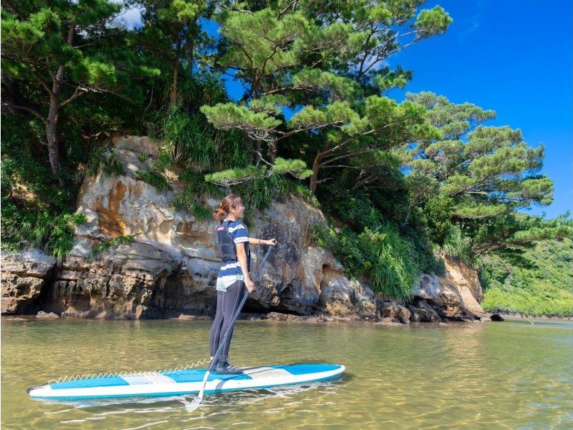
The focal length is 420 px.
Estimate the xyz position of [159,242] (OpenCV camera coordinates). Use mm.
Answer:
(-3213, 703, 10651)

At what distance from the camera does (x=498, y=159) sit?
1830 centimetres

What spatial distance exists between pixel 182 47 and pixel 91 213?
5.68 m

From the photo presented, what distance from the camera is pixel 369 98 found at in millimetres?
11615

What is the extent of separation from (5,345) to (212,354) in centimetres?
313

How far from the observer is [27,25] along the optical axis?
825 cm

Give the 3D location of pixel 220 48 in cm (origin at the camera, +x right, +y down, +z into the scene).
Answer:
(-219, -550, 1387)

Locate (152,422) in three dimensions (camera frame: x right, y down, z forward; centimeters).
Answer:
(-89, 138, 279)

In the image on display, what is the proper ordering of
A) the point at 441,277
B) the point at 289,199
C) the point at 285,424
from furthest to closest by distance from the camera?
the point at 441,277 → the point at 289,199 → the point at 285,424

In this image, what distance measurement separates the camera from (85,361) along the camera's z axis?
462 cm

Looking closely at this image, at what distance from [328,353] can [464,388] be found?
2.21 meters

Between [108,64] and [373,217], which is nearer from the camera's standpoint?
[108,64]

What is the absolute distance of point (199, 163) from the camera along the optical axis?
11689 mm

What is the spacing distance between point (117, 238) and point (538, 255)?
29714 millimetres

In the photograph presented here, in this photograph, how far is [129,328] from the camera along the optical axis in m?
7.72

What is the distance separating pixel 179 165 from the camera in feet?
38.9

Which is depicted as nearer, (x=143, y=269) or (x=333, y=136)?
(x=143, y=269)

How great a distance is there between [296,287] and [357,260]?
2.23m

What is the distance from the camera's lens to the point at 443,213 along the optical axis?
18135 mm

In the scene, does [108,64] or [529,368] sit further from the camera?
[108,64]

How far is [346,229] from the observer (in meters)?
14.2

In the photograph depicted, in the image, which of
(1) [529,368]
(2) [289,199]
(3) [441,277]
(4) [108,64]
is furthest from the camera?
(3) [441,277]

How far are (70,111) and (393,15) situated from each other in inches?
402
